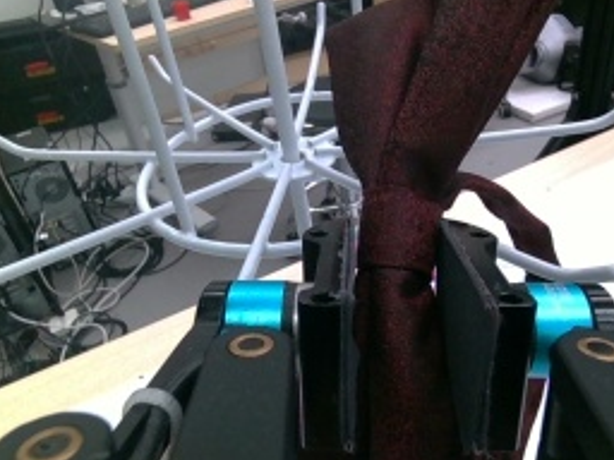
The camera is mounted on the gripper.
Question: please estimate depth for the point at (106,264)
(a) 1.66 meters (b) 1.05 meters (c) 2.62 meters (d) 0.66 meters
Answer: a

Question: What's the depth of the point at (68,379) in this frame?
(a) 0.23 meters (b) 0.13 meters (c) 0.41 meters
Answer: c

Question: Pick the farther one: the point at (58,137) or the point at (34,298).
(a) the point at (34,298) (b) the point at (58,137)
Answer: b

Question: Can you tell if the point at (99,75) is closer to the camera than the point at (492,396)?
(a) No (b) Yes
Answer: a

Question: Say the depth of the point at (411,394).
(a) 0.06 meters (b) 0.09 meters (c) 0.13 meters
Answer: b

